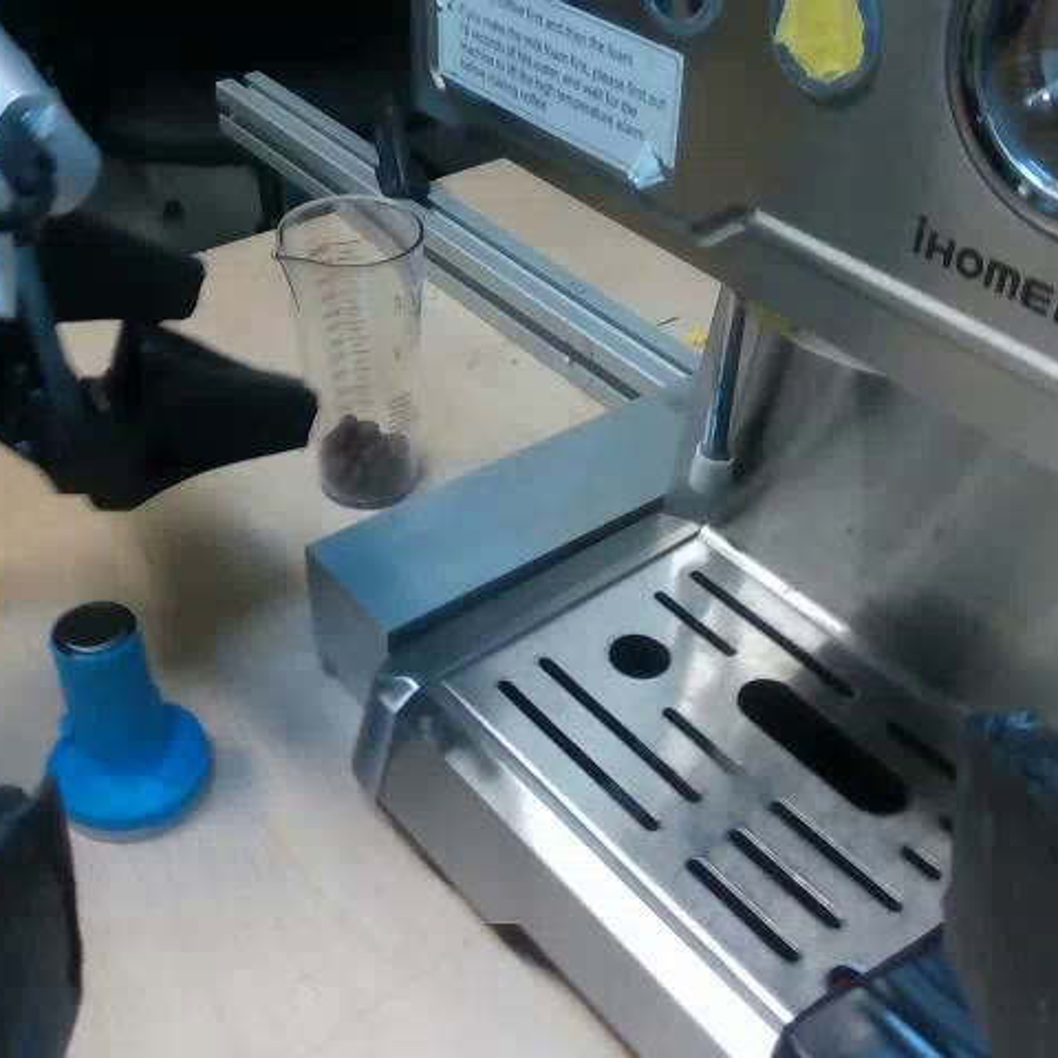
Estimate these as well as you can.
Which object has the greater depth, the blue tamper or the espresso machine? Tell me briefly.
Answer:
The blue tamper, by depth.
What's the grasp width for the blue tamper? Tell me briefly.
Answer:
Roughly 0.043 m.
